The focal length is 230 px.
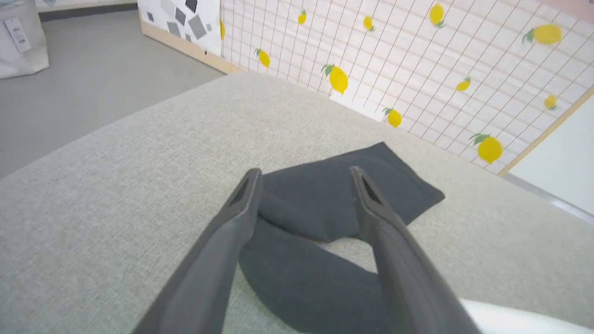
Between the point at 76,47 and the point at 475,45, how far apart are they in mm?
1593

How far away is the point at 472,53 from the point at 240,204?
2.821 feet

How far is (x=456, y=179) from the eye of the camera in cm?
30.9

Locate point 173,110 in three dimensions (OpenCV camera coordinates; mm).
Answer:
(-165, -65, 309)

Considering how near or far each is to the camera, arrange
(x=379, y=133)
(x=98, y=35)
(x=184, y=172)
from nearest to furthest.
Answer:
(x=184, y=172) → (x=379, y=133) → (x=98, y=35)

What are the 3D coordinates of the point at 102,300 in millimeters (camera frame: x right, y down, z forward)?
(-126, 94, 142)

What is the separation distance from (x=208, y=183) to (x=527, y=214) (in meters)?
0.41

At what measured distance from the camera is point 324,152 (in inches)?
11.33

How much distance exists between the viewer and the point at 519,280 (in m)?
0.21

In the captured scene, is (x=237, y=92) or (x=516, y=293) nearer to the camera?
(x=516, y=293)

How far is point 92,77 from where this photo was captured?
881mm

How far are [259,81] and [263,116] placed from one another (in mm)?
127

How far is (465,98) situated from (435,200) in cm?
65.6

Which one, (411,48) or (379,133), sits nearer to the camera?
(379,133)

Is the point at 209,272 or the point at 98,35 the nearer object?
the point at 209,272

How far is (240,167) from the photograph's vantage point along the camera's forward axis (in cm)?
24.5

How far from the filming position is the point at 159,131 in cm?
27.3

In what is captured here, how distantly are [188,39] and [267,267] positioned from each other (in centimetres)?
123.9

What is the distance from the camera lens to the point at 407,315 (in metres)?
0.06

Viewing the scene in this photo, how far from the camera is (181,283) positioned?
6.0 cm

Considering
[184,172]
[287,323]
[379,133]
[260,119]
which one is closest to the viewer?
[287,323]

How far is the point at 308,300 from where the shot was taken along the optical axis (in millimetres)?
158

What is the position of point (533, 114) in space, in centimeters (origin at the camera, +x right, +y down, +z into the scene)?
(73.6, -13.2, 66.0)
